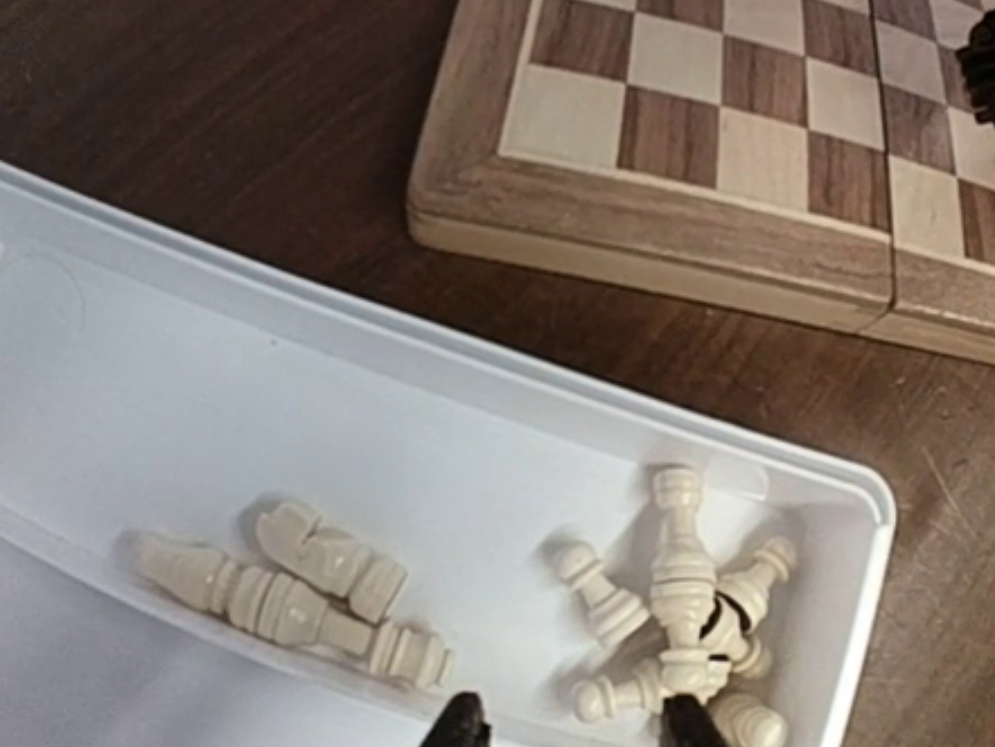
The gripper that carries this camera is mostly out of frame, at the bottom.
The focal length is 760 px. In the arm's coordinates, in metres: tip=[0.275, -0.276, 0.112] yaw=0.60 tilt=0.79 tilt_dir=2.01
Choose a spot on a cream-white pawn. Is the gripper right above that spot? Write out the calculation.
Cream-white pawn: pixel (617, 610)
Spot straight below the gripper: (515, 669)
Error right in the picture ≈ 0.024 m
Error up in the picture ≈ 0.016 m
Picture right, in the arm's axes = (cos(yaw), sin(yaw)) = (cos(0.60), sin(0.60)) = (0.825, 0.565)
Picture up, in the arm's axes = (-sin(yaw), cos(yaw)) = (-0.565, 0.825)
Move = error right · picture right + error up · picture up = 0.024 · (0.825, 0.565) + 0.016 · (-0.565, 0.825) = (0.011, 0.027) m
Target = tip + move = (0.275, -0.276) + (0.011, 0.027) = (0.286, -0.249) m
Distance to move = √(0.011² + 0.027²) = 0.029 m
Lined up (within 0.02 m)? 0.029 ≥ 0.02, so no
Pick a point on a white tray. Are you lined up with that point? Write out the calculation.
White tray: pixel (75, 378)
Spot straight below the gripper: (515, 669)
Error right in the picture ≈ -0.129 m
Error up in the picture ≈ 0.070 m
Picture right, in the arm's axes = (cos(yaw), sin(yaw)) = (cos(0.60), sin(0.60)) = (0.825, 0.565)
Picture up, in the arm's axes = (-sin(yaw), cos(yaw)) = (-0.565, 0.825)
Move = error right · picture right + error up · picture up = -0.129 · (0.825, 0.565) + 0.070 · (-0.565, 0.825) = (-0.146, -0.015) m
Target = tip + move = (0.275, -0.276) + (-0.146, -0.015) = (0.129, -0.291) m
Distance to move = √((-0.146)² + (-0.015)²) = 0.147 m
Lined up (within 0.02 m)? 0.147 ≥ 0.02, so no
